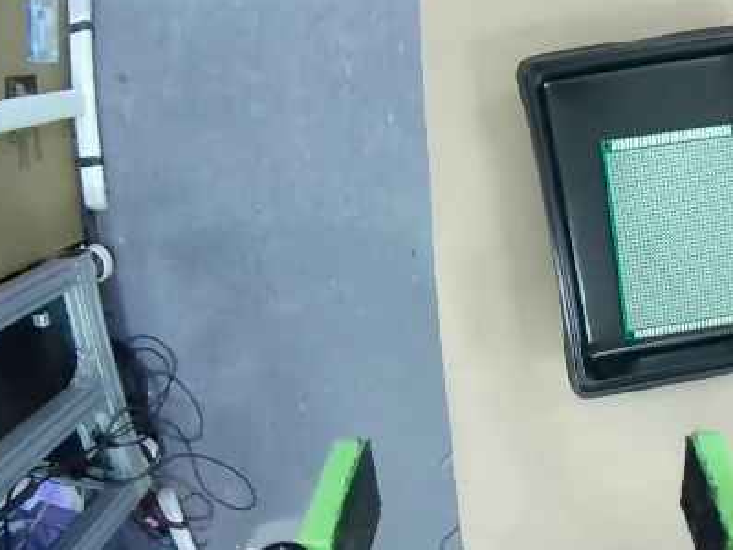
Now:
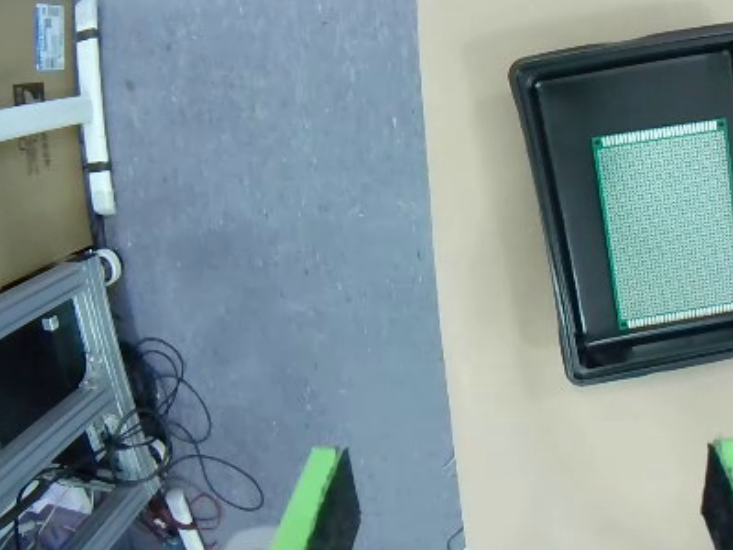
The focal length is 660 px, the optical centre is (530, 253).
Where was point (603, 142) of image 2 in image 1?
[613, 145]
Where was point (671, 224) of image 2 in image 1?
[681, 232]
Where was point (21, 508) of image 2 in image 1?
[11, 507]
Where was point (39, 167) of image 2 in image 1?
[30, 161]
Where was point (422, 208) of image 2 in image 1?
[417, 206]
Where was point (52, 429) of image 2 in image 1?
[43, 427]
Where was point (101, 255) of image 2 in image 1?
[93, 251]
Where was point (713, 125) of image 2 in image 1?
[727, 130]
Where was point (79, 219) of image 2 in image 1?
[71, 214]
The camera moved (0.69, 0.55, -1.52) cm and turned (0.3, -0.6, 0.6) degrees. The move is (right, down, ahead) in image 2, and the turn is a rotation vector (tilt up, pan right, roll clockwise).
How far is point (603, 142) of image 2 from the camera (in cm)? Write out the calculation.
Match in image 1: (613, 145)
Lens distortion: small
Without the rotation = (613, 145) rotated by (-0.3, 0.6, -0.6) degrees = (619, 148)
Shift in x = 619 - 603 = 16 px
Pixels from centre = 619 - 530 = 89 px
Depth = (focal length · move right - pixels from centre · move ahead) / shift = (660 · 0.69 - 89 · (-1.52)) / 16 = (455.4 - (-135.28)) / 16 = 590.68 / 16 = 36.9 cm
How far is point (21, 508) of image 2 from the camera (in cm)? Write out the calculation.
Match in image 1: (11, 507)
Lens distortion: too large to triangulate
Depth ≈ 105.2 cm
